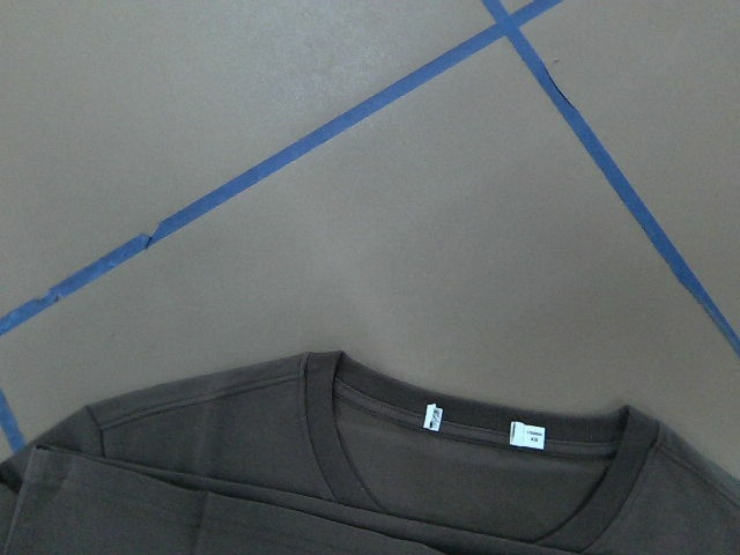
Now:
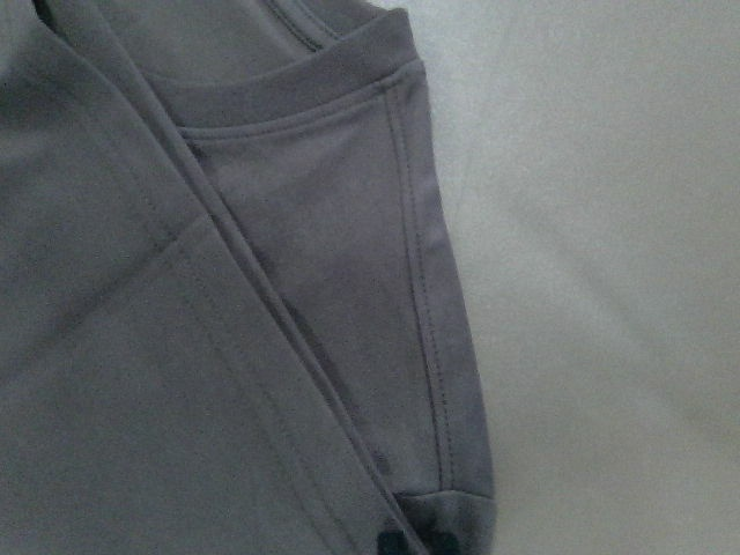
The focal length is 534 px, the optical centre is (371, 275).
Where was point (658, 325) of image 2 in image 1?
out of view
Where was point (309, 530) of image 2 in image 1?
out of view
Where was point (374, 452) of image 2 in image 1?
out of view
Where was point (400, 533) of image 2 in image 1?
out of view
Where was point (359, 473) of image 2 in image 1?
out of view
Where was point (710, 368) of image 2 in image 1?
out of view
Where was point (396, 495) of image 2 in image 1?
out of view
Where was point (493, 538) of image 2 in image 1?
out of view
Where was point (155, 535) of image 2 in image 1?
out of view
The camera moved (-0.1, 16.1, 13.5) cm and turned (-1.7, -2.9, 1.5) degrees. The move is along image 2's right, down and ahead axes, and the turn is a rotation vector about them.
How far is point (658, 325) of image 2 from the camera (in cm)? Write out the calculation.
Same point in image 1: out of view, so can't triangulate
Depth ≈ 15.9 cm
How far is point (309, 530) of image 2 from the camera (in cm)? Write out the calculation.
Same point in image 1: out of view, so can't triangulate
Depth ≈ 15.8 cm
